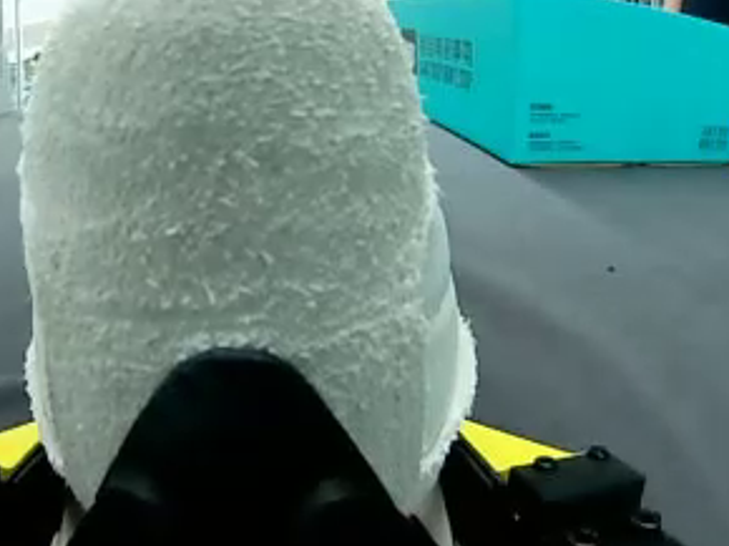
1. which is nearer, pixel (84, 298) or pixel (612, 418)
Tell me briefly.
Pixel (84, 298).
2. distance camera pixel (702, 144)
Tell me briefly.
442 mm, roughly.
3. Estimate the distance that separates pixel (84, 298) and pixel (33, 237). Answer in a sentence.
I'd say 13 mm.
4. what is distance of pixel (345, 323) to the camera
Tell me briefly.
Roughly 66 mm from the viewpoint.
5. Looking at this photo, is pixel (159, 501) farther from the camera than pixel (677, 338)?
No
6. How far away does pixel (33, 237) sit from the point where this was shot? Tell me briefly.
Roughly 62 mm.
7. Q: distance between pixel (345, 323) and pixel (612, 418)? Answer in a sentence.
My estimate is 125 mm.
